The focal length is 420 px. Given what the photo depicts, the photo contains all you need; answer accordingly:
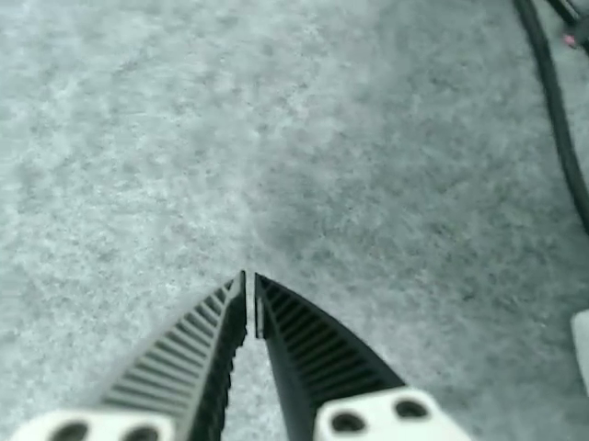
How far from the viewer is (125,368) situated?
0.274ft

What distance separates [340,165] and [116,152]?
2.95 inches

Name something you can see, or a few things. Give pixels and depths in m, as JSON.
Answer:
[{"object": "bare grey worktop", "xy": [139, 137], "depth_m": 0.139}]

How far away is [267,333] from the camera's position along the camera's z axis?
4.04 inches

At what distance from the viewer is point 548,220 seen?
12.3cm

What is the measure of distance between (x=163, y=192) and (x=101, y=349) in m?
0.06

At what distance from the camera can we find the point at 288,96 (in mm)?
130

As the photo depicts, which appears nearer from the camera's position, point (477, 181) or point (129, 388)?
point (129, 388)

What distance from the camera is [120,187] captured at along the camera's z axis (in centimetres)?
14.1

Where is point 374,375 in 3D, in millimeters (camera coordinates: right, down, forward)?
(17, 31, 82)

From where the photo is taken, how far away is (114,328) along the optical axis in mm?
143

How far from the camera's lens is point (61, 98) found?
14.5cm

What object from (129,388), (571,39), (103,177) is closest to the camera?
(129,388)

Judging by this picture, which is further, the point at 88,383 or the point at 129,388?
the point at 88,383

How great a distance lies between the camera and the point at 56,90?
0.14 m

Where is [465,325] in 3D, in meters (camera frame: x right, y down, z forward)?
(0.054, 0.033, 0.126)

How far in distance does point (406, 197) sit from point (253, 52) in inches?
2.58
